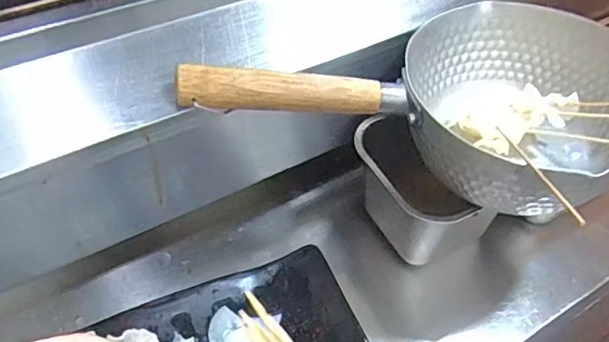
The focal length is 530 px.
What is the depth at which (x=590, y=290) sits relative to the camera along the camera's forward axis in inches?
19.15

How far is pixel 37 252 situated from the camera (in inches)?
18.62

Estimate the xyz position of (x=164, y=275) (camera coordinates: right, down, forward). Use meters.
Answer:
(-0.132, 0.100, 0.508)

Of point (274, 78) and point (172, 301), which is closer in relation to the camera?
point (274, 78)

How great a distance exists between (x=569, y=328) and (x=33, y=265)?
42.96 inches

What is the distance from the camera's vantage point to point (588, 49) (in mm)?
454

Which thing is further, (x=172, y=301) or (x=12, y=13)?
(x=172, y=301)

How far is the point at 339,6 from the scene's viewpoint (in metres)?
0.479

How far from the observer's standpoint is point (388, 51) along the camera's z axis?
17.51 inches

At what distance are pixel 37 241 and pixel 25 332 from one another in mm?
79

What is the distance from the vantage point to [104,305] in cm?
48.5

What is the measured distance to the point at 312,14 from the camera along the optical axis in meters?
0.479

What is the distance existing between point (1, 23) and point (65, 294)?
0.243m

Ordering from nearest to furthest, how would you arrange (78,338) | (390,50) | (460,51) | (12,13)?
(78,338) < (12,13) < (390,50) < (460,51)

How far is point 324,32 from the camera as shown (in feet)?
1.548

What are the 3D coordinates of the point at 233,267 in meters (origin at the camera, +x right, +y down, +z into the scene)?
(-0.069, 0.094, 0.518)

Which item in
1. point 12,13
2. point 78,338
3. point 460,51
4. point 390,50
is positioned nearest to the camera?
point 78,338

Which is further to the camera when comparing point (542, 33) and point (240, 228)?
point (240, 228)

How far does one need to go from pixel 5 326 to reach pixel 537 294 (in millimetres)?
476

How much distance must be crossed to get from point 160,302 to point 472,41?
361 millimetres

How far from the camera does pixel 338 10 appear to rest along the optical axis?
18.81 inches

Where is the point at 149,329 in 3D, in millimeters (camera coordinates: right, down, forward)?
(-126, 130, 439)

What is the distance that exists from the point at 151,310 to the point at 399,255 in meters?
0.230
